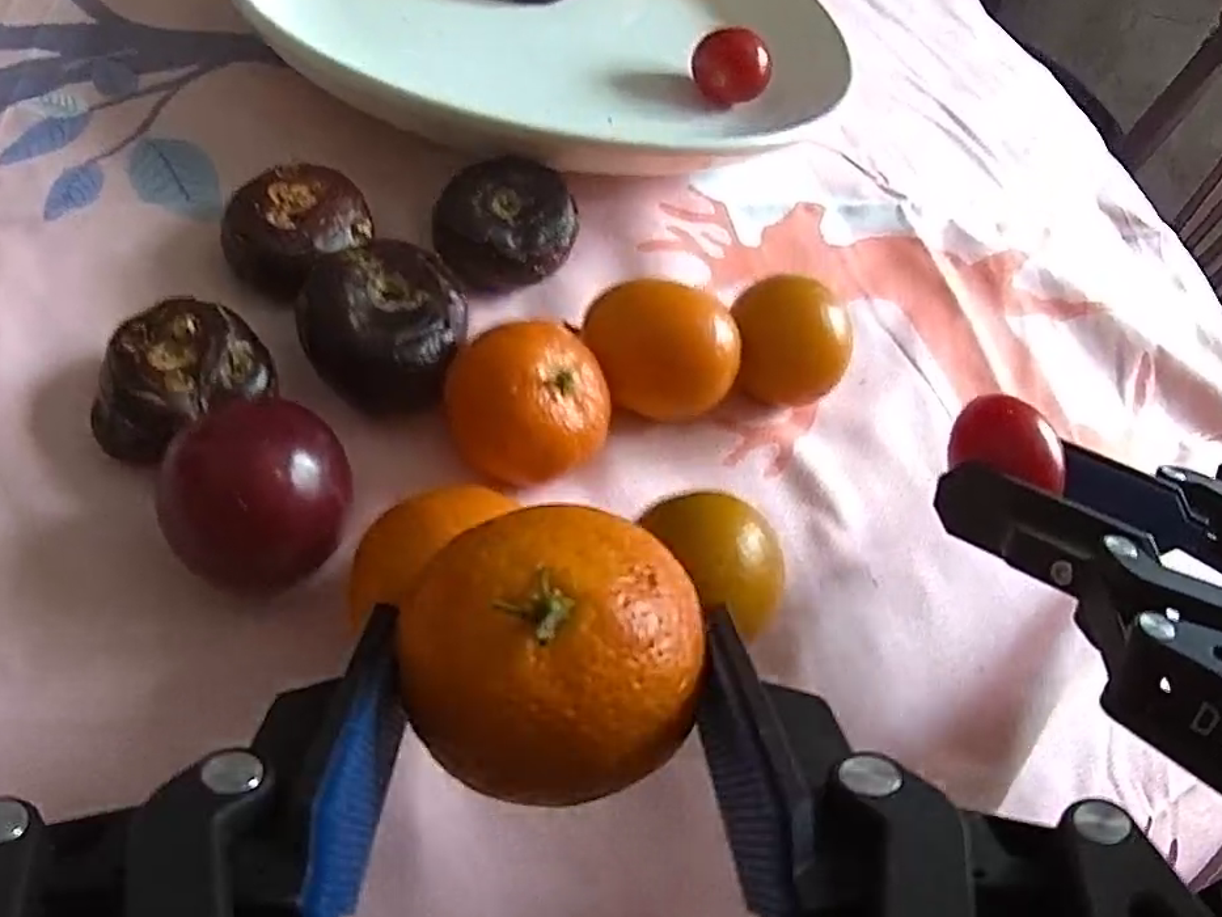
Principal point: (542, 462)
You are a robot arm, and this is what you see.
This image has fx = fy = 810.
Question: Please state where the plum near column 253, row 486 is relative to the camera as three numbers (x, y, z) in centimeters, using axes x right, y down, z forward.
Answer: (-5.3, 1.3, 13.9)

